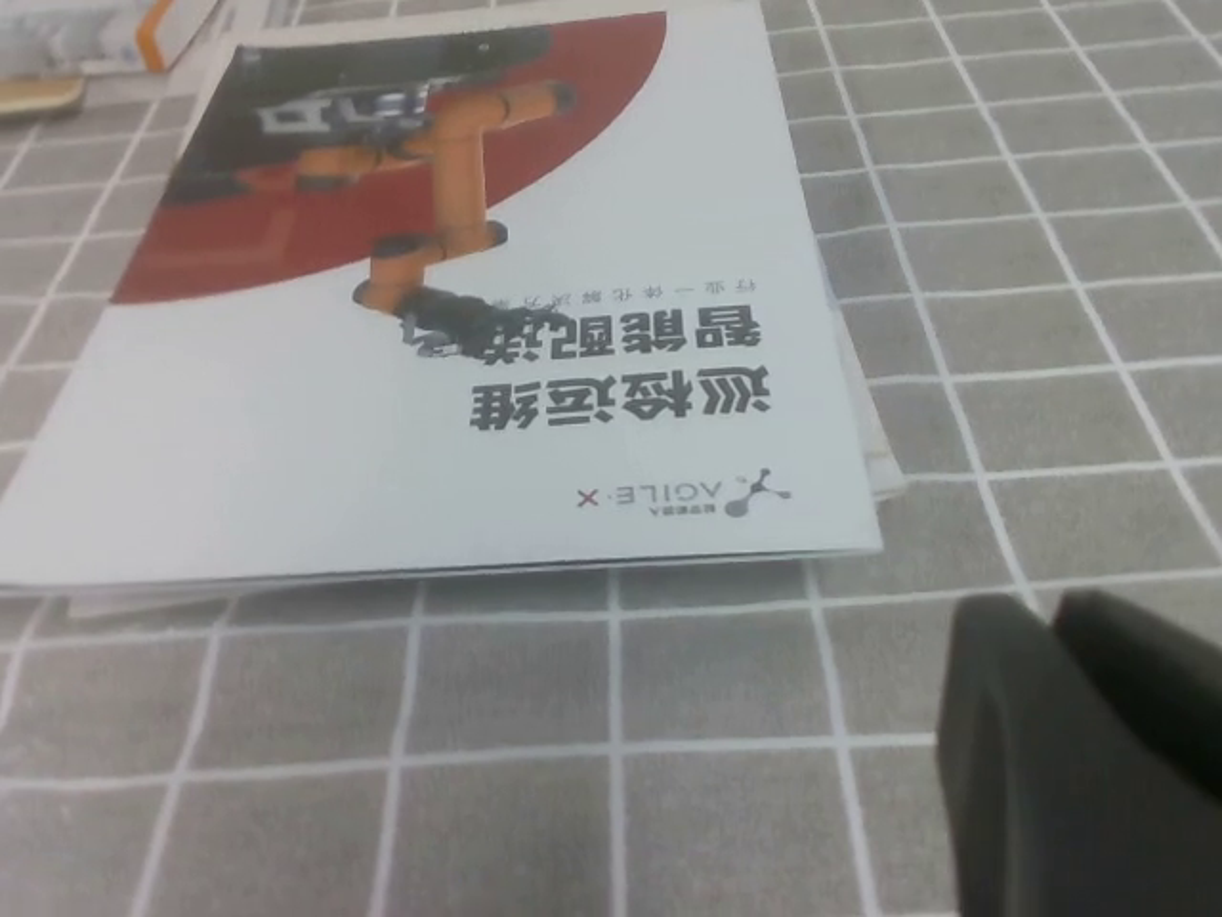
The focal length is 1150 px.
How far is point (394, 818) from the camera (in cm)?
23.9
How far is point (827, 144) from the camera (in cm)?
41.9
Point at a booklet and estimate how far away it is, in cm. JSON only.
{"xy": [442, 383], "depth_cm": 30.9}
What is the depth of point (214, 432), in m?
0.30
